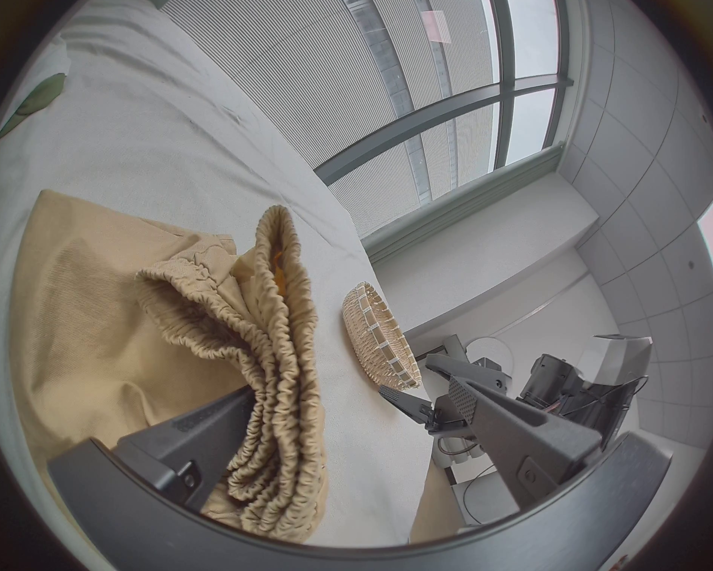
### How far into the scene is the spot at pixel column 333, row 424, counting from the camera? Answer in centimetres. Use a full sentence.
Seen from the camera, the spot at pixel column 333, row 424 lies at a depth of 22.2 cm.

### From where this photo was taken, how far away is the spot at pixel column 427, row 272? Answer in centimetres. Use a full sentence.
The distance between the camera and the spot at pixel column 427, row 272 comes out to 186.6 cm.

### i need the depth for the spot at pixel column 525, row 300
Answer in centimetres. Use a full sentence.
Measured from the camera, the spot at pixel column 525, row 300 is 196.7 cm away.

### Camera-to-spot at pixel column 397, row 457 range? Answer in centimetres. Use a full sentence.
The distance from the camera to the spot at pixel column 397, row 457 is 30.7 cm.

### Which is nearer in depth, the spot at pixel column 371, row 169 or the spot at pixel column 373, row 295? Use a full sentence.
Measured from the camera, the closer of the spot at pixel column 371, row 169 and the spot at pixel column 373, row 295 is the spot at pixel column 373, row 295.

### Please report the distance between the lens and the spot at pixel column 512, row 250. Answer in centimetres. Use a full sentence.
The camera sees the spot at pixel column 512, row 250 at a depth of 164.5 cm.

